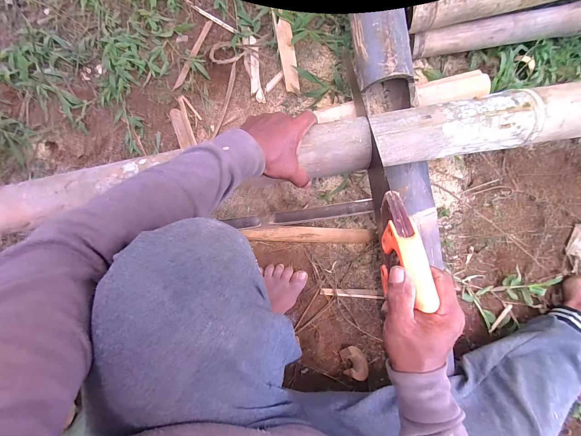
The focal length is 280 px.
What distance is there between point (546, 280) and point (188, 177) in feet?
2.480

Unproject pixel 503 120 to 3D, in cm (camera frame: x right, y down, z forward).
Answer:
(29.9, -13.6, 39.0)

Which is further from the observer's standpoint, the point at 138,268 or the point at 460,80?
the point at 460,80

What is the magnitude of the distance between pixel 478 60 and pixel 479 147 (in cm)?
38.6

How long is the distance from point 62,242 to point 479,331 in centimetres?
72.0

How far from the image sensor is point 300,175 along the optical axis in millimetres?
403

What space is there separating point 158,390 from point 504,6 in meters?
0.820

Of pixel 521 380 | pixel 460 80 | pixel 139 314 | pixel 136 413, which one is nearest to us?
pixel 139 314

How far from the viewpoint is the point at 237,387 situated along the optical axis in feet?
0.719

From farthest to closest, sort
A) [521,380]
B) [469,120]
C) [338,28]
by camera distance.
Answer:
[338,28], [521,380], [469,120]

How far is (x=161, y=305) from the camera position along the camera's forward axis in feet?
0.560

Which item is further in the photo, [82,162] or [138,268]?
[82,162]

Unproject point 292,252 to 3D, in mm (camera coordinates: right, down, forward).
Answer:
(4, 74, 600)

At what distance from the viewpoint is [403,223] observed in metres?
0.319

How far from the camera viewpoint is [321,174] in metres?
0.428

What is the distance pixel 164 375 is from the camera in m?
0.178

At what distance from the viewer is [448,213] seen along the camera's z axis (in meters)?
0.597

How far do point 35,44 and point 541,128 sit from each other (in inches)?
38.49

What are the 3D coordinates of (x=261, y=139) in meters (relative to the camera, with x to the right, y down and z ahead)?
(-0.038, -0.102, 0.360)

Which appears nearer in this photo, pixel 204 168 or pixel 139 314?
pixel 139 314

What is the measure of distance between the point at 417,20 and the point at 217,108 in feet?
1.458

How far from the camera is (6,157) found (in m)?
0.593

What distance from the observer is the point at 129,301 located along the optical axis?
172 mm
